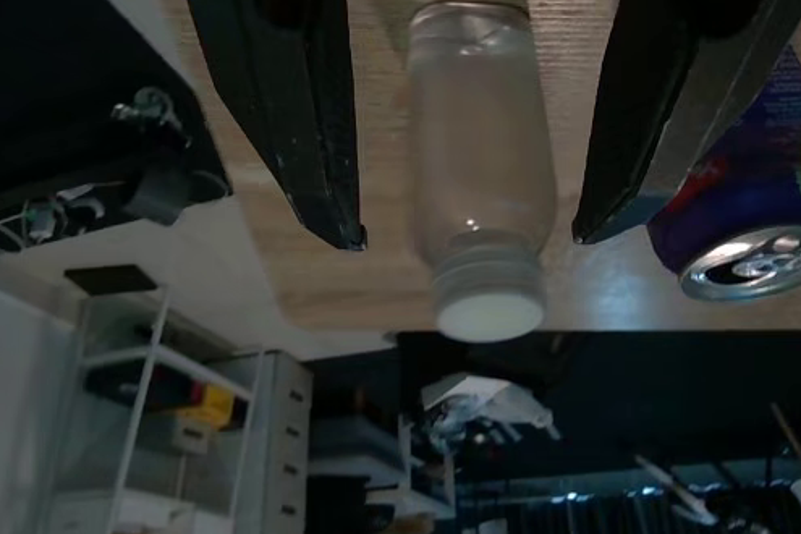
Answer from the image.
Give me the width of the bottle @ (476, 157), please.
1.6 inches
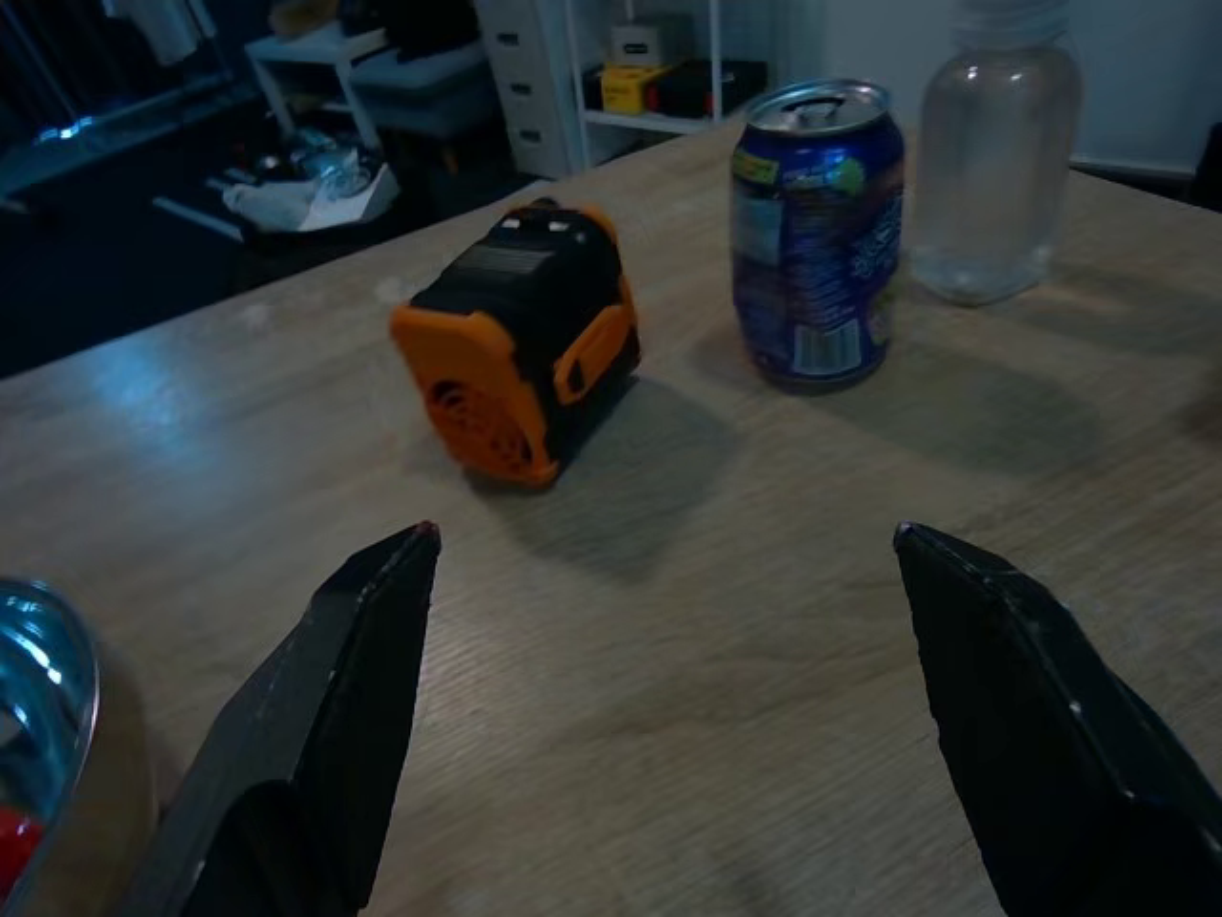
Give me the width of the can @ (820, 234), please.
2.3 inches
